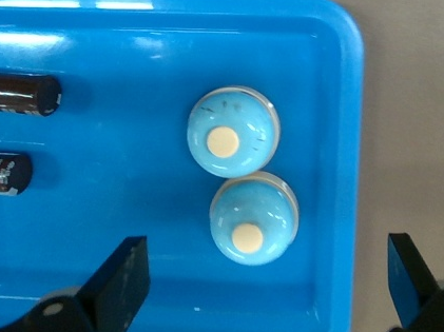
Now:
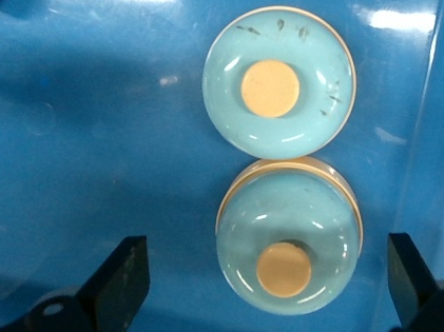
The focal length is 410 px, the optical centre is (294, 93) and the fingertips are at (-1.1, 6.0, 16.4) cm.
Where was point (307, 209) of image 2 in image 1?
[257, 203]
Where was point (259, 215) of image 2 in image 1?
[230, 209]
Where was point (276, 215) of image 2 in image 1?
[239, 208]
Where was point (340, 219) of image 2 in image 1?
[277, 205]
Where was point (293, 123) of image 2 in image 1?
[240, 157]
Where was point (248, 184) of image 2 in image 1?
[224, 193]
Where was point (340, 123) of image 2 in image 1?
[269, 151]
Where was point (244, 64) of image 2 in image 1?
[207, 130]
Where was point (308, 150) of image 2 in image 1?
[252, 169]
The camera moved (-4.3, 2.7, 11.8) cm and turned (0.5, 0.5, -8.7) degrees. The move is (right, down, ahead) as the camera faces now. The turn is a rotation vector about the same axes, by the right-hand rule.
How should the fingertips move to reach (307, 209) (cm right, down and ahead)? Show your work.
In image 1: (257, 203)
Lens distortion: small
Corrected for the turn = (257, 203) rotated by (-0.5, -0.5, 8.7) degrees = (237, 200)
Disparity in x = 237 - 307 = -70 px
Pixels from centre = 237 - 294 = -57 px
Depth = (focal length · move right - pixels from centre · move ahead) / disparity = (410 · (-4.3) - (-57) · 11.8) / (-70) = (-1763 - (-672.6)) / (-70) = -1090.4 / (-70) = 15.6 cm
Right of the camera = (x - centre x) · depth / focal length = (307 - 294) · 15.6 / 410 = 0.5 cm
Down from the camera = (y - centre y) · depth / focal length = (209 - 93) · 15.6 / 410 = 4.4 cm
Offset = (right, down, depth) - fingertips = (0.5, 4.4, 15.6) - (-1.1, 6.0, 16.4) = (1.6, -1.6, -0.8) cm
Is that point where the fingertips would close? maybe
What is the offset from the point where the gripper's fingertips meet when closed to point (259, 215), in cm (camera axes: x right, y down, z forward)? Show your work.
In image 1: (230, 209)
Lens distortion: small
Corrected for the turn = (230, 209) rotated by (-0.5, -0.5, 8.7) degrees = (209, 202)
Disparity in x = 209 - 259 = -50 px
Pixels from centre = 209 - 294 = -85 px
Depth = (focal length · move right - pixels from centre · move ahead) / disparity = (410 · (-4.3) - (-85) · 11.8) / (-50) = (-1763 - (-1003)) / (-50) = -760 / (-50) = 15.2 cm
Right of the camera = (x - centre x) · depth / focal length = (259 - 294) · 15.2 / 410 = -1.3 cm
Down from the camera = (y - centre y) · depth / focal length = (215 - 93) · 15.2 / 410 = 4.5 cm
Offset = (right, down, depth) - fingertips = (-1.3, 4.5, 15.2) - (-1.1, 6.0, 16.4) = (-0.2, -1.5, -1.2) cm
Is that point where the fingertips would close? maybe
